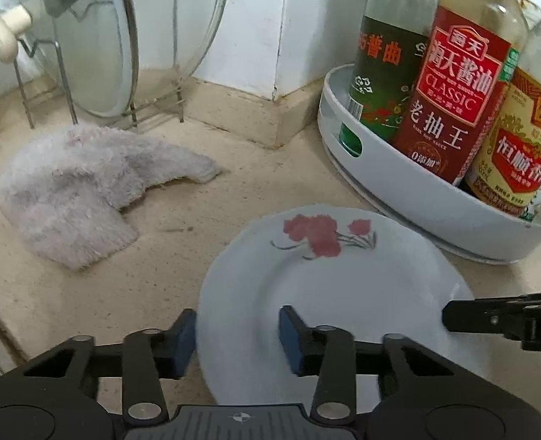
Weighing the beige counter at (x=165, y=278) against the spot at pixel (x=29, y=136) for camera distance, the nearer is the beige counter at (x=165, y=278).
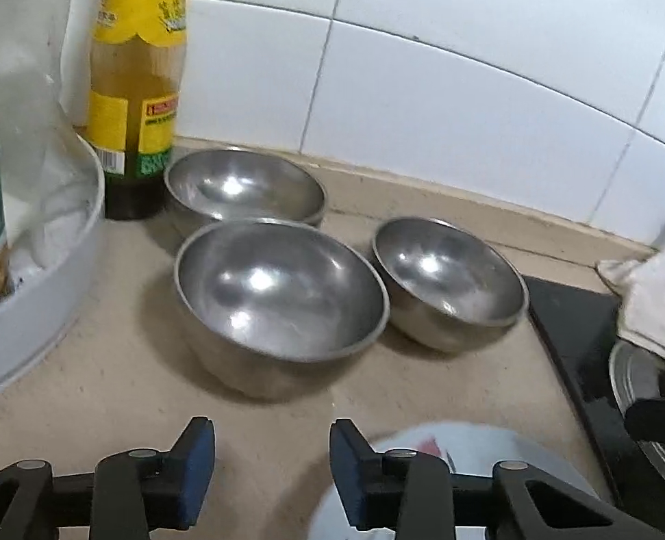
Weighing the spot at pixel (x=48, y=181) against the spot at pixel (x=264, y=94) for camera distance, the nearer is the spot at pixel (x=48, y=181).
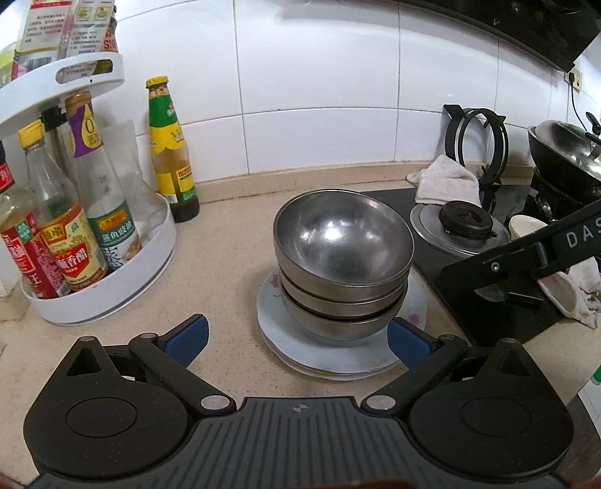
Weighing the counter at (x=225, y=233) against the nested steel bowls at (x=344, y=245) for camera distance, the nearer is the nested steel bowls.
